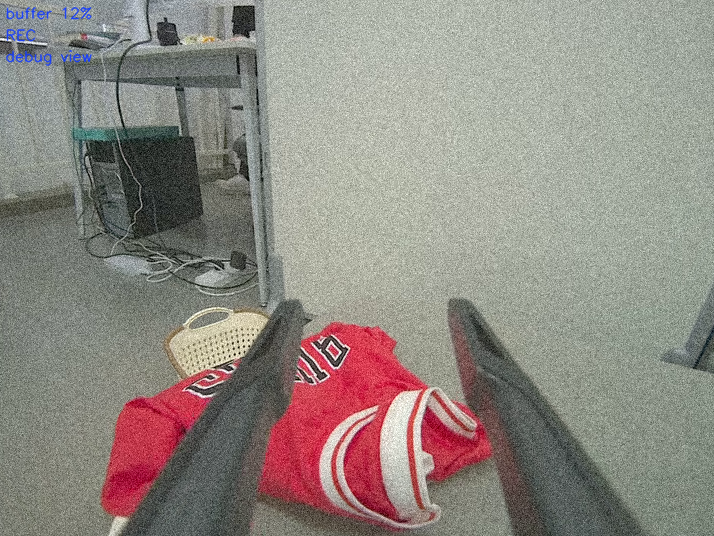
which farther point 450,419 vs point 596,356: point 596,356
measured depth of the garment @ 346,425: 22.3 centimetres
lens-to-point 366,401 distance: 27.0 centimetres
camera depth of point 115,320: 124.3 centimetres
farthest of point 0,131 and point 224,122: point 224,122
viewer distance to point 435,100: 72.4 centimetres
